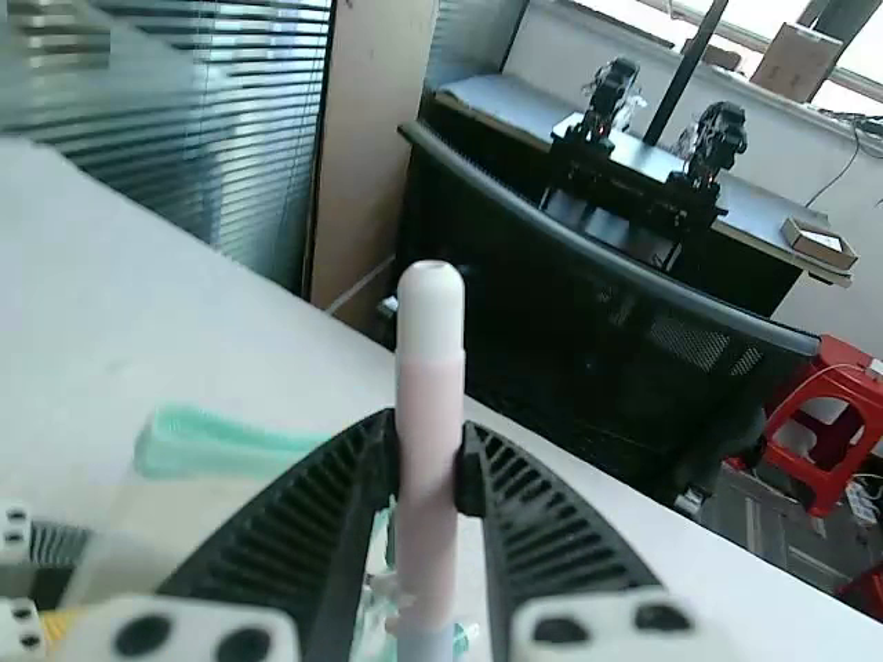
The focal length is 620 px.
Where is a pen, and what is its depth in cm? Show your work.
Location: (429, 345)
Endpoints: (398, 461), (455, 461)
Size in pixels = 455 - 398 = 57 px
Actual size ≈ 1.2 cm
Depth = focal length · actual size / size in pixels = 620 · 1.2 / 57 = 13.1 cm
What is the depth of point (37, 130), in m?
0.807
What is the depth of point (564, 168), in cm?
137.2
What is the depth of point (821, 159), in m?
1.845
